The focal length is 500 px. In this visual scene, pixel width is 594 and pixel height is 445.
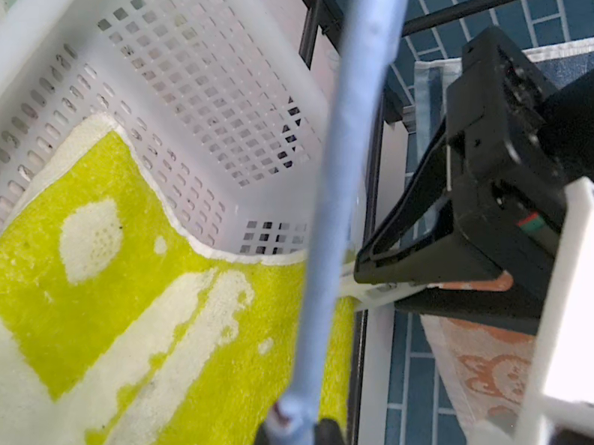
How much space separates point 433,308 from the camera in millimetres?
220

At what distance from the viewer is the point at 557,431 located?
0.122 meters

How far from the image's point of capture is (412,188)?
0.190 m

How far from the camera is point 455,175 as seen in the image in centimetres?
15.6

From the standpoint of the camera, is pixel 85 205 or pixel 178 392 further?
pixel 178 392

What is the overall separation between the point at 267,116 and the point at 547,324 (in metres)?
0.252

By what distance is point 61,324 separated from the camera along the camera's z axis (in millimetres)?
265

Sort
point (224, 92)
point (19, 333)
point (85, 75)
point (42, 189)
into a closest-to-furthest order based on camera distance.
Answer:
point (19, 333) < point (42, 189) < point (85, 75) < point (224, 92)

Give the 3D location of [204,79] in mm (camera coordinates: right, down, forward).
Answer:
(-62, -90, 328)

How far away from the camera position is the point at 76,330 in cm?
27.2

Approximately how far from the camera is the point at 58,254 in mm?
267

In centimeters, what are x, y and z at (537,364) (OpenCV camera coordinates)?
(5.7, 3.0, 12.6)

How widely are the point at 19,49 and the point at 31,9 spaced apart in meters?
0.016

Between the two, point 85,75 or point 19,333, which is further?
point 85,75

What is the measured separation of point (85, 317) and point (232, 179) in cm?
15.3

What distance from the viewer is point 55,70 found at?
28.7 cm

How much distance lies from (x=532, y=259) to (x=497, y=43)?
0.065m

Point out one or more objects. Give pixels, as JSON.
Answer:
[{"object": "pale blue hanger", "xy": [370, 37]}]
